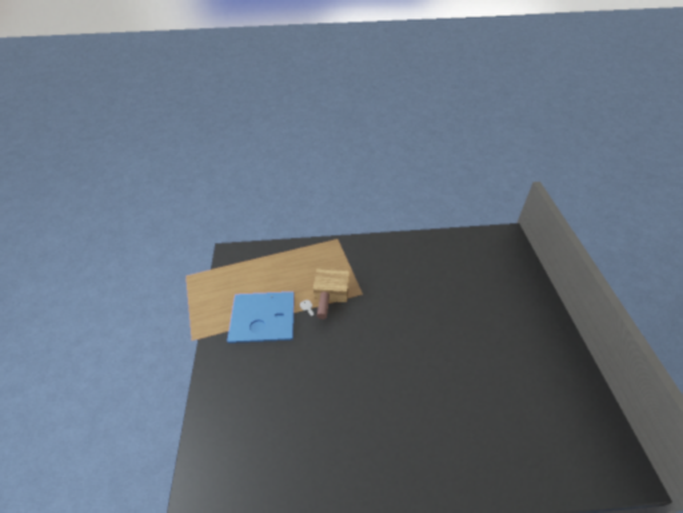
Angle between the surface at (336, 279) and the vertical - 90 deg
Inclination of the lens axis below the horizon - 47 deg
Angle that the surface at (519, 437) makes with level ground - 0 deg
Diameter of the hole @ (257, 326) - 3.8 cm
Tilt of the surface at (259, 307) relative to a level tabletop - 0 deg
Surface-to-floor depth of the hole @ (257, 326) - 0.8 cm
